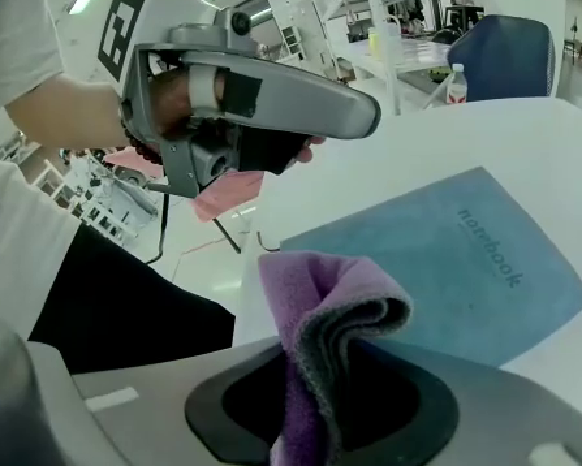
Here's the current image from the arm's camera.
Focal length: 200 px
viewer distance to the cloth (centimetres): 8
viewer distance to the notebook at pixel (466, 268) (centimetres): 10
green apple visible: false
